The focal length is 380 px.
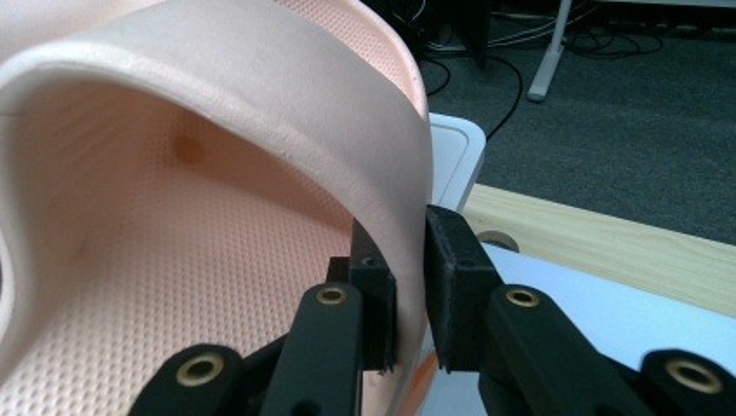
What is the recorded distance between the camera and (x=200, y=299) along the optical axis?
135 millimetres

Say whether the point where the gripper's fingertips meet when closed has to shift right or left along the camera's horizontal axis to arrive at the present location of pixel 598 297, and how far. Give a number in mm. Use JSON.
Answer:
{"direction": "right", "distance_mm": 191}

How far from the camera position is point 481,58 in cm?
152.3

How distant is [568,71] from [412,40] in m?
0.72

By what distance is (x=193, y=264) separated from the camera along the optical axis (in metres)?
0.15

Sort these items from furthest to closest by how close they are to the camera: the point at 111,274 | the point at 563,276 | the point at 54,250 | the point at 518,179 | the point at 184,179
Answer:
the point at 518,179
the point at 563,276
the point at 184,179
the point at 111,274
the point at 54,250

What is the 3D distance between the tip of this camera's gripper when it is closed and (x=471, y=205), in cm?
33.8

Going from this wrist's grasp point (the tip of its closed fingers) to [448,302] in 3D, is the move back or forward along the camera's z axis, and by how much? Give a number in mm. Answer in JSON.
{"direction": "back", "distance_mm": 36}

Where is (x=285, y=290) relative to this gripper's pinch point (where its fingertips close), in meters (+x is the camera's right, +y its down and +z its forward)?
(-0.040, 0.023, 0.031)

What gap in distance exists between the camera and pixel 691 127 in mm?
1329

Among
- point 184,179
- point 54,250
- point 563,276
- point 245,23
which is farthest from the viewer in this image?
point 563,276

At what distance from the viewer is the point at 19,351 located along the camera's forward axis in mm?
101

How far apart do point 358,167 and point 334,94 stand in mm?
20

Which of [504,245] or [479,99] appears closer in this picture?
[504,245]

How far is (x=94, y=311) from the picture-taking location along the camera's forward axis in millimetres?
119

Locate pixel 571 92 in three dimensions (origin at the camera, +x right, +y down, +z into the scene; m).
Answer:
(0.847, -0.483, 1.547)

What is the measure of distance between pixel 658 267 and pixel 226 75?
0.42 meters

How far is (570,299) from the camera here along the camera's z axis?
0.33 metres

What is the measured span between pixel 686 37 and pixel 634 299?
2011 millimetres

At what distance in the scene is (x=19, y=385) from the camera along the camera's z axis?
0.10 m

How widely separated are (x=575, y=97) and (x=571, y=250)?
140.2cm

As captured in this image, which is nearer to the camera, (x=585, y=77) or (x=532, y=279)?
(x=532, y=279)

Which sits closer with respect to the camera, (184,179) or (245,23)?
(245,23)

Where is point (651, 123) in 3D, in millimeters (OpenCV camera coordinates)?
(1045, -314, 1370)

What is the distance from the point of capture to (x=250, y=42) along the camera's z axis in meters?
0.08

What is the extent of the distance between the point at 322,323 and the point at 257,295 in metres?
0.08

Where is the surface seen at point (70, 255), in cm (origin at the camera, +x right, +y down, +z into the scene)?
(-9.3, 1.5, 11.7)
